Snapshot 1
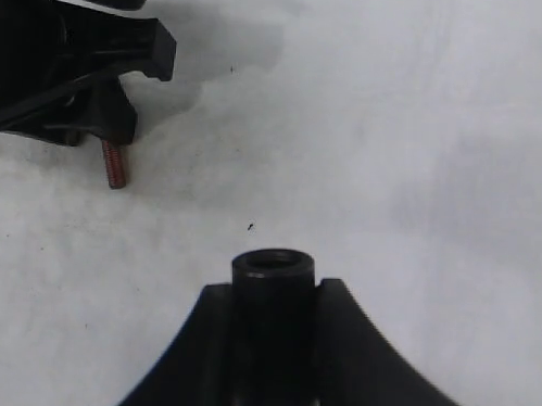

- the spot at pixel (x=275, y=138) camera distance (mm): 295
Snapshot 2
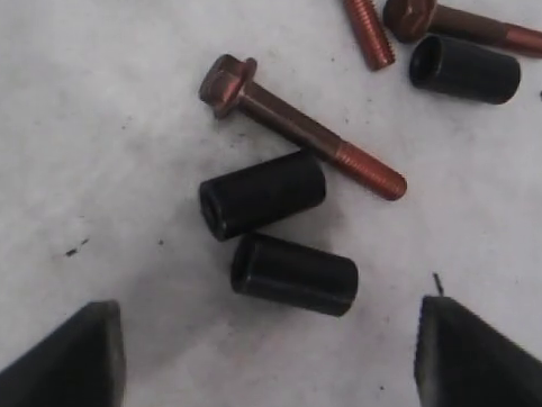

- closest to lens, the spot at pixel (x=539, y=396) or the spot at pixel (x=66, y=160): spot at pixel (x=539, y=396)
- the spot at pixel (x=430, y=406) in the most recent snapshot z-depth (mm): 114
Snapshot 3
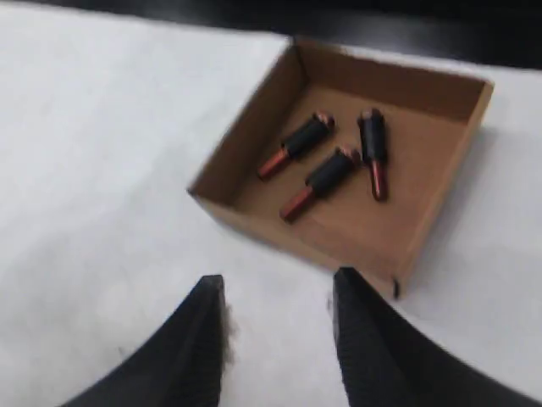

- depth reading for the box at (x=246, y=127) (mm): 378
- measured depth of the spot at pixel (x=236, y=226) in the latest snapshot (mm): 359
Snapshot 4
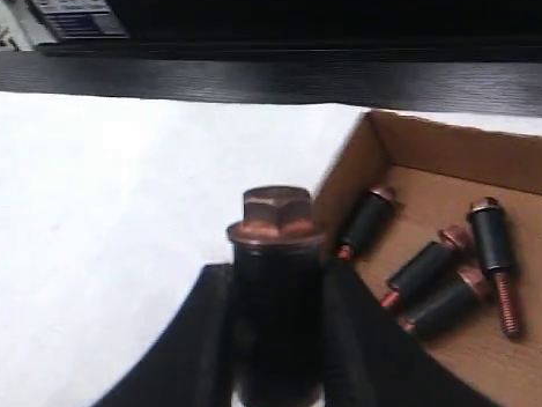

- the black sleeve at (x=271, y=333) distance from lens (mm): 107
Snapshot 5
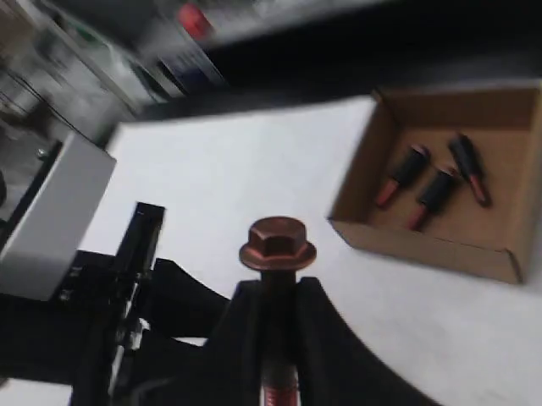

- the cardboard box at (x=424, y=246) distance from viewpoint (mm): 328
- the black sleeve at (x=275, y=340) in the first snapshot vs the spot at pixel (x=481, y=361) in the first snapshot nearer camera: black sleeve at (x=275, y=340) in the first snapshot
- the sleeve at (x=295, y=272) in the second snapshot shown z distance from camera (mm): 154
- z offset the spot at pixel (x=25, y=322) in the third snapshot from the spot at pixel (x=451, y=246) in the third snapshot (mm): 99
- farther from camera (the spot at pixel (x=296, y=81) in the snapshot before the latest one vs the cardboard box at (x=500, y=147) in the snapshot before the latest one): spot at pixel (x=296, y=81) in the snapshot before the latest one
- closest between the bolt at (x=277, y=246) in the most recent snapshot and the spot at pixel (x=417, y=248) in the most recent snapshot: bolt at (x=277, y=246) in the most recent snapshot
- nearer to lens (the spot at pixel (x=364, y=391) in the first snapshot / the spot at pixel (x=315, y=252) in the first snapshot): spot at pixel (x=364, y=391) in the first snapshot
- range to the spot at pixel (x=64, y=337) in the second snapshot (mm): 98
